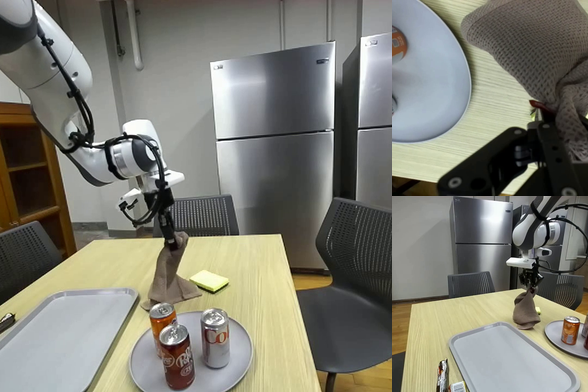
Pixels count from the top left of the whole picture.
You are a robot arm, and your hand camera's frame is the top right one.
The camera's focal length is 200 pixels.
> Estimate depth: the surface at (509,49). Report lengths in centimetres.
around 14.6 cm
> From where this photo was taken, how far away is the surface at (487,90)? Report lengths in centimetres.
around 33.8 cm
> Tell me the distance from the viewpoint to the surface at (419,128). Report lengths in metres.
around 0.388 m
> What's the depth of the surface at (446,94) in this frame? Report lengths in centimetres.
around 34.7 cm
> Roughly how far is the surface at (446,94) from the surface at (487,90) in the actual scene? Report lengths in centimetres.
around 6.8 cm
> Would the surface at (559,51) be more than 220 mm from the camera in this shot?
no
